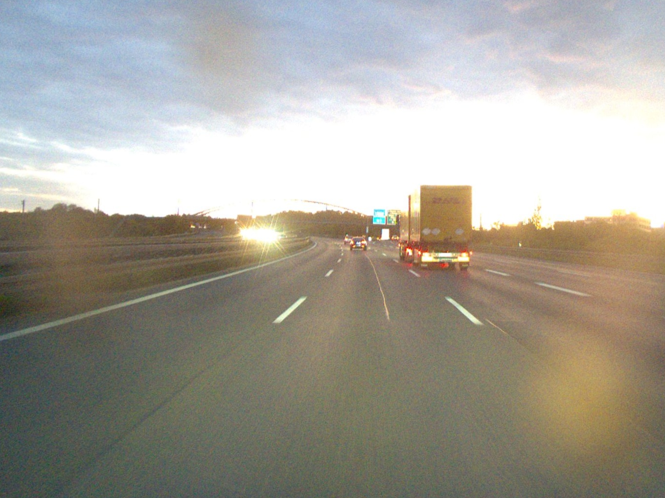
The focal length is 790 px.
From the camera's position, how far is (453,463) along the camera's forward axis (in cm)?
533

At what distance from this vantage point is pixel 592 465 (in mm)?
5263

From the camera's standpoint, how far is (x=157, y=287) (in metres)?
24.2

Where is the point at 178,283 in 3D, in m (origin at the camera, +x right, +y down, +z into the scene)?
(-5.08, 1.08, 26.70)

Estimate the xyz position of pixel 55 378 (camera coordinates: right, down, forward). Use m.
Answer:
(-3.02, 1.35, 8.89)

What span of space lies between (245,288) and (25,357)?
1388 centimetres

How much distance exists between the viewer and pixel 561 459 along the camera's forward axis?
5.43 meters

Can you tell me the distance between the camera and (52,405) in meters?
7.45

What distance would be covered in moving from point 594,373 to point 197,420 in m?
4.63

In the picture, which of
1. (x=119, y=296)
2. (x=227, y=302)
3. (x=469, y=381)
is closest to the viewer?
(x=469, y=381)

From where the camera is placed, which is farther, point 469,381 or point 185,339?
point 185,339

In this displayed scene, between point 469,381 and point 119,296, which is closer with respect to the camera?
point 469,381

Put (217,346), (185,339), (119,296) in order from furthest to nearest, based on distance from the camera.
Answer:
(119,296) > (185,339) > (217,346)

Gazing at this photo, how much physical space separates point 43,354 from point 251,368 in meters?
3.14

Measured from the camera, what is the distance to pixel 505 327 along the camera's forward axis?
13.5 metres

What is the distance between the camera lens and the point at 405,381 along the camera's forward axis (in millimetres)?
8466

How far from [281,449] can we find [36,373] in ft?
15.2

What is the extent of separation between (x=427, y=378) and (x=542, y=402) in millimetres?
1637

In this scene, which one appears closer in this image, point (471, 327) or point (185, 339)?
point (185, 339)

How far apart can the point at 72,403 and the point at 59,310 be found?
985cm

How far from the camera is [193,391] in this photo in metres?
7.99

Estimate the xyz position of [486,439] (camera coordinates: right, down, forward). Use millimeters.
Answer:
(1179, 1392, 5995)

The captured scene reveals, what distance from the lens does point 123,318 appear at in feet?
51.0
